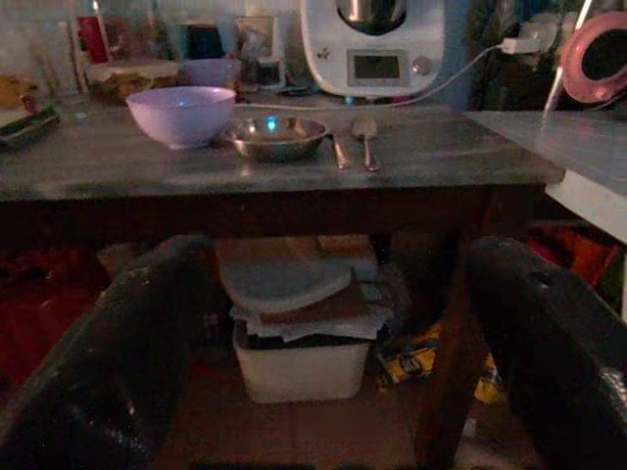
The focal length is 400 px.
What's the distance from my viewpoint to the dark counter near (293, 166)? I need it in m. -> 0.469 m
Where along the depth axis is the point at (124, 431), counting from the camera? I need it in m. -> 0.061 m
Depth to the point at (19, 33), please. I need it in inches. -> 28.9 in
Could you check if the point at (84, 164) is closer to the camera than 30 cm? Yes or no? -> no
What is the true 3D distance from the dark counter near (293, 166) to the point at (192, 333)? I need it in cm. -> 39.7 cm
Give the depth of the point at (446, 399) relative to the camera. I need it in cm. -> 70.0 cm
